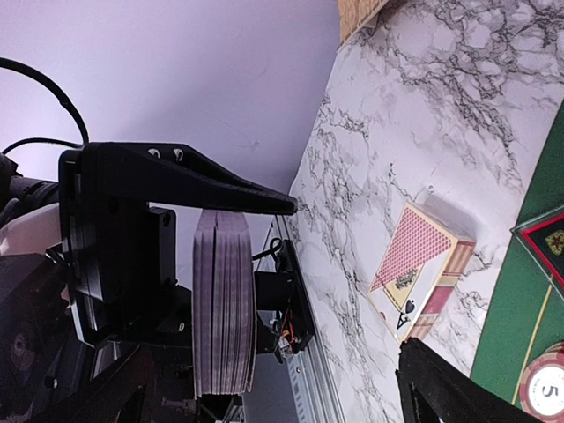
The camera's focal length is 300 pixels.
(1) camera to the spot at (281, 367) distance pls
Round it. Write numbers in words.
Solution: Forty-seven centimetres.
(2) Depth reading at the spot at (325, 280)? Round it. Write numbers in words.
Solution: Thirty-eight centimetres.
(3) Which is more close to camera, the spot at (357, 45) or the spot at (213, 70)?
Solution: The spot at (357, 45).
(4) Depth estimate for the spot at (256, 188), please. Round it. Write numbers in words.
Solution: Thirteen centimetres.
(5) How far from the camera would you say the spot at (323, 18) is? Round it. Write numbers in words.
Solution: Forty-three centimetres.
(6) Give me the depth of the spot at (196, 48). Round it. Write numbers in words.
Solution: Forty-four centimetres.
